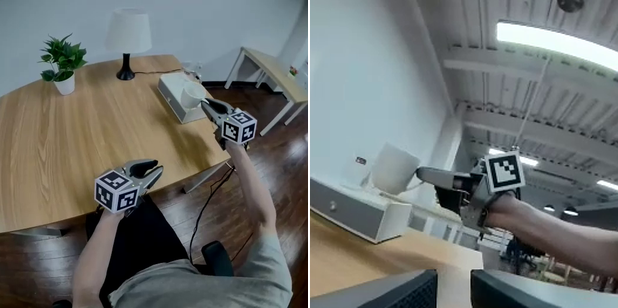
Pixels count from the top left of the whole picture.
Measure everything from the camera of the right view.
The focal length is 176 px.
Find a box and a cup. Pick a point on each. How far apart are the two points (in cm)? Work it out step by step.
Box: at (353, 211), depth ≈ 32.7 cm
Cup: at (393, 167), depth ≈ 30.7 cm
Gap in the image plane ≈ 12.5 cm
Depth gap = 32.7 - 30.7 = 2.0 cm
Total distance = √(gap in the image plane² + depth gap²) = √(12.5² + 2.0²) = 12.7 cm
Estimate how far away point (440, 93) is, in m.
2.72
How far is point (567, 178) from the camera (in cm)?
416.8
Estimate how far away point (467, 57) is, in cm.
207.0
